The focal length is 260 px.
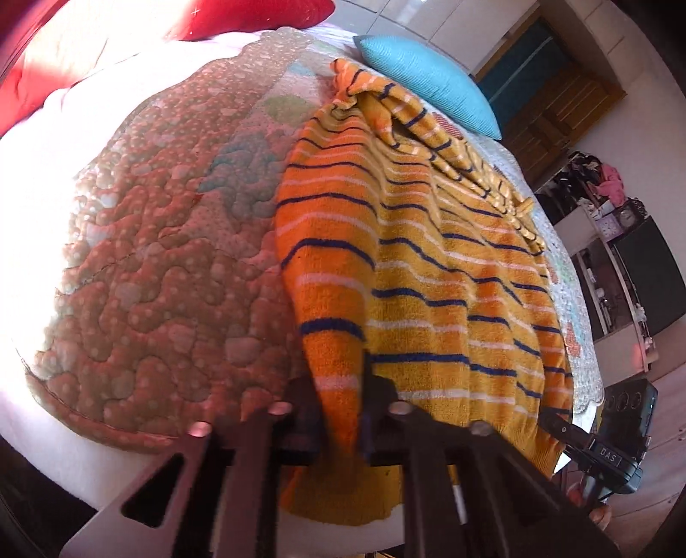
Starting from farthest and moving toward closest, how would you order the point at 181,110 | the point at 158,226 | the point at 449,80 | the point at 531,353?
the point at 449,80
the point at 531,353
the point at 181,110
the point at 158,226

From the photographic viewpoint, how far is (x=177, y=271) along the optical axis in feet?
0.348

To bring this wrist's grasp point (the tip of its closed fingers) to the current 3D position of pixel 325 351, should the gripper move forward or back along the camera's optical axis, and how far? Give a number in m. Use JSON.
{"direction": "back", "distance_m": 0.032}

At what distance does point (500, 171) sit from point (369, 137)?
0.480 m

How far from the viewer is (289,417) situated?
74mm

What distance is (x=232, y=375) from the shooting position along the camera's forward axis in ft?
0.318

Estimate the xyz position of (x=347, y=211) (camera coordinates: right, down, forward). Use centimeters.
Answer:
(0.4, -4.1, 13.9)

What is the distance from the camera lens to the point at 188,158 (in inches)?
5.55

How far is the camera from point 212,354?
3.83 inches

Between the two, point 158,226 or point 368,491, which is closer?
point 368,491

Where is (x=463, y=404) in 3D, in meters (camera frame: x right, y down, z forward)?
(0.066, 0.063, 0.121)

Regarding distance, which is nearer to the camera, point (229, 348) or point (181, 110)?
point (229, 348)

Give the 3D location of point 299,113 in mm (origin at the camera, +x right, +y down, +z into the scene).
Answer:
(-43, -180, 230)

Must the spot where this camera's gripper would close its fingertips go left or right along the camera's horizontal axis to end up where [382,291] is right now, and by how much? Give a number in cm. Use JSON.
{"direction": "right", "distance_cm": 2.3}

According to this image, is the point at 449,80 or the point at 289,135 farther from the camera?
the point at 449,80

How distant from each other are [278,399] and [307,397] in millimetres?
21

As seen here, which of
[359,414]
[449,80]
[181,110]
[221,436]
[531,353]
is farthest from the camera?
[449,80]

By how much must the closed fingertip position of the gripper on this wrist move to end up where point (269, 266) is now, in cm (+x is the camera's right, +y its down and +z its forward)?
(-3.7, -4.6, 0.4)

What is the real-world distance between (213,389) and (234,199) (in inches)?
4.31

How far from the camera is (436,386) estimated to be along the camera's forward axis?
0.119 metres

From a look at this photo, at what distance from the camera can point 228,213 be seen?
5.44 inches

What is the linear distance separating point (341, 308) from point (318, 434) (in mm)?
52

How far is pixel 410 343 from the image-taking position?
0.418ft

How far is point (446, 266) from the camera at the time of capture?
0.186 metres

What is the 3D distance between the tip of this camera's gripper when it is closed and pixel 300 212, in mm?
79

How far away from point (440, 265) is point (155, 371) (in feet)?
0.598

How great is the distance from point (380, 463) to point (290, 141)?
22.7 cm
